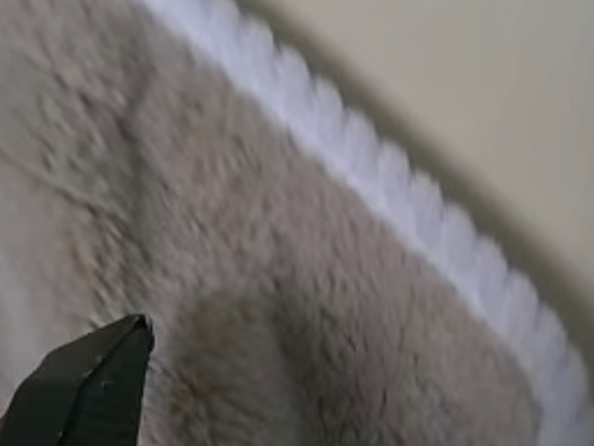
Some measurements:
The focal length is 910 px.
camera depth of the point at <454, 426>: 14.6 centimeters
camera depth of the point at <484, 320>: 14.4 centimeters
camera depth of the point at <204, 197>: 15.0 centimeters
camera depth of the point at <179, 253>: 15.1 centimeters
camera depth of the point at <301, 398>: 15.1 centimeters
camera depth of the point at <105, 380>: 11.0 centimeters
